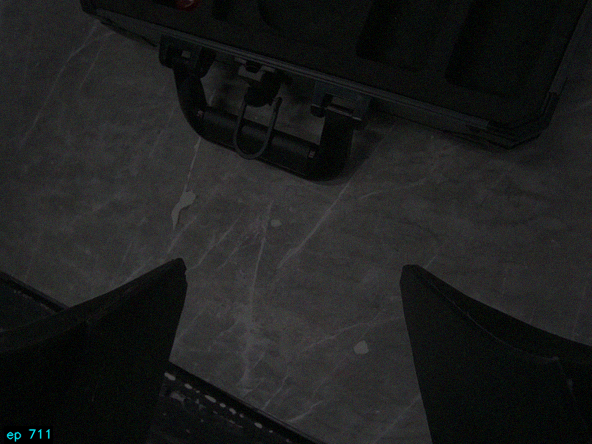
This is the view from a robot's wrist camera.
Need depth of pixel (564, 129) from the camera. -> approx. 235 millimeters
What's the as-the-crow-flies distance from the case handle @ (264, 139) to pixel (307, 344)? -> approx. 148 millimeters
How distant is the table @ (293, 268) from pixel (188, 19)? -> approx. 184 millimeters
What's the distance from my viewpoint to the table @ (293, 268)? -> approx. 292 millimeters
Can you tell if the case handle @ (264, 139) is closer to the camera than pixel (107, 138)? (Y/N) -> Y
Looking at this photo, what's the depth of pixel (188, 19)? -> approx. 266 millimeters
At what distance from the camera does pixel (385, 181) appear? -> approx. 271 millimeters
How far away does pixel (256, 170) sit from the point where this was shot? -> approx. 304 millimeters
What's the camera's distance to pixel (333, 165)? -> approx. 266 millimeters
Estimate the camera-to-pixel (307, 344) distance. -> approx. 286 millimeters
